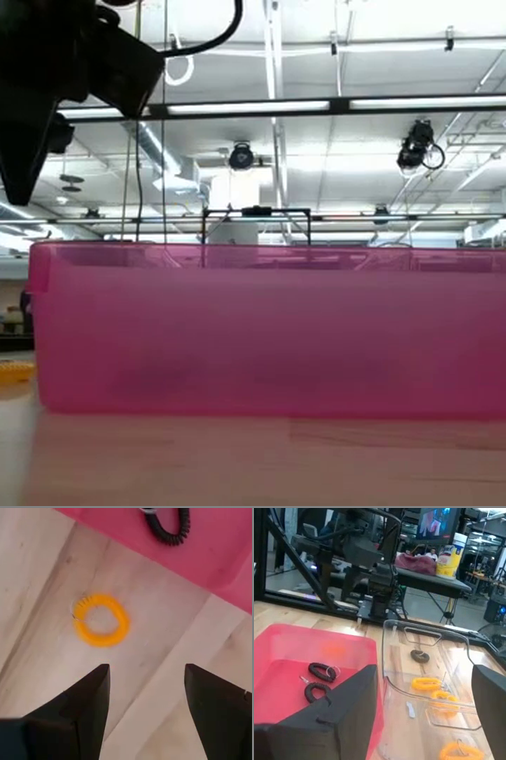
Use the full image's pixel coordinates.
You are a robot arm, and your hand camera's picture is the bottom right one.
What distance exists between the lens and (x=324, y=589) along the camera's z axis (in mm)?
478

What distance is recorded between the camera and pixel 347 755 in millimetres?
68

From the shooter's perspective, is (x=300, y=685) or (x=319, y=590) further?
(x=319, y=590)

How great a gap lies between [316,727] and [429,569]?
117.7 cm

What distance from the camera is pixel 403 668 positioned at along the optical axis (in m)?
0.53

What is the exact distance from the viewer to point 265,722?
32.2 centimetres

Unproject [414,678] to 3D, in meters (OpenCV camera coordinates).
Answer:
(0.073, 0.092, 0.502)

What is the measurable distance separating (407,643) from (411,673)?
0.524ft

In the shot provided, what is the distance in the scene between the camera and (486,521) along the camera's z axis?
468.3 centimetres

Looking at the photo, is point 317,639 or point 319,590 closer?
point 317,639

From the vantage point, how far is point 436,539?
1108 mm

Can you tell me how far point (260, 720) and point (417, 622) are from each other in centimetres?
63.6

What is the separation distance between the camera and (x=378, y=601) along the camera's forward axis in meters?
0.76

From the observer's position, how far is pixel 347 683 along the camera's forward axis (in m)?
0.09

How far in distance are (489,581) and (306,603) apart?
4545 millimetres

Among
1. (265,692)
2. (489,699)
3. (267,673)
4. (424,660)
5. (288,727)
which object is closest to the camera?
(288,727)

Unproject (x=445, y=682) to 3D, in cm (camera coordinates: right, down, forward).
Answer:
(14.0, 10.4, 50.8)
